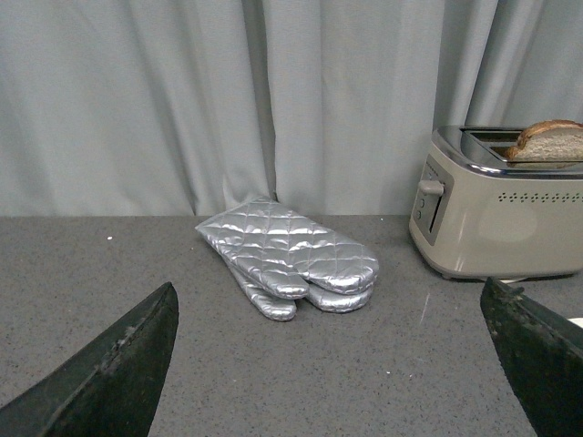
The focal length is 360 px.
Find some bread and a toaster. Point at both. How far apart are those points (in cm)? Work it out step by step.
Bread: at (551, 140), depth ≈ 45.4 cm
Toaster: at (493, 216), depth ≈ 46.2 cm
Gap in the image plane ≈ 11.8 cm
Depth gap = 46.2 - 45.4 = 0.8 cm
Straight-line distance = √(gap in the image plane² + depth gap²) = √(11.8² + 0.8²) = 11.8 cm
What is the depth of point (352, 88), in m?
0.57
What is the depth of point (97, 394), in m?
0.06
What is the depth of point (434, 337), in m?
0.45
